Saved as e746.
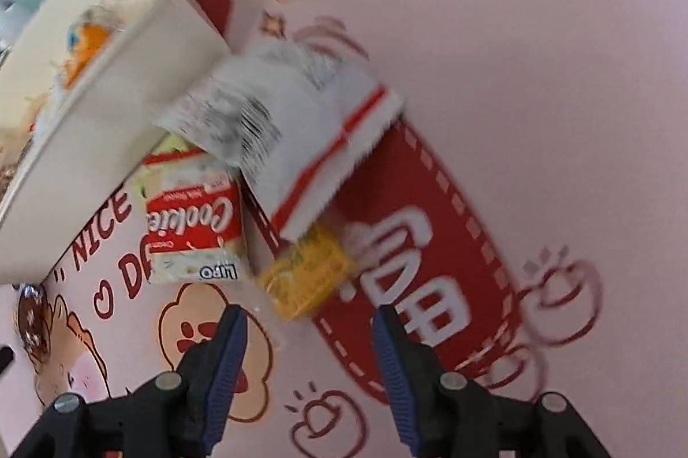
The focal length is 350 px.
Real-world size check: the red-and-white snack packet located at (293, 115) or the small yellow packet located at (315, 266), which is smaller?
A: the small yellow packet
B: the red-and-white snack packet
A
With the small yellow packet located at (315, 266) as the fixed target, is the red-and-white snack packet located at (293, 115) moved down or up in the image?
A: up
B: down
B
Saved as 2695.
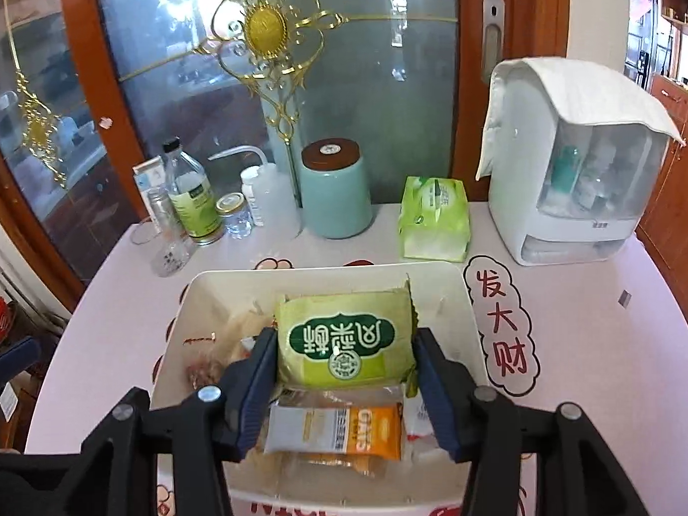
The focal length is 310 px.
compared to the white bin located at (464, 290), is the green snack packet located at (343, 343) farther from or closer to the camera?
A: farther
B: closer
B
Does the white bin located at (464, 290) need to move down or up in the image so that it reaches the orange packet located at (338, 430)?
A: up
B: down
B
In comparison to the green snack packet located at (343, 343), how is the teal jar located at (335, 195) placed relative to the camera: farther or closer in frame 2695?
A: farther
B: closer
A
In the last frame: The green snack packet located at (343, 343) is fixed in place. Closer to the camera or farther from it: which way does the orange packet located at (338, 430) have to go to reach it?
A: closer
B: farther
A
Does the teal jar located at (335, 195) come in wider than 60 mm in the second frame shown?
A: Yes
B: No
A
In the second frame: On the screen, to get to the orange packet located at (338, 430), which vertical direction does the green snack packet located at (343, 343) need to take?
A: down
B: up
A
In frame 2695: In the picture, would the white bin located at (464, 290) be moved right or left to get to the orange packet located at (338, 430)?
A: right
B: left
B
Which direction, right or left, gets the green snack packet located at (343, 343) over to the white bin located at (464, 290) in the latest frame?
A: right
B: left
A
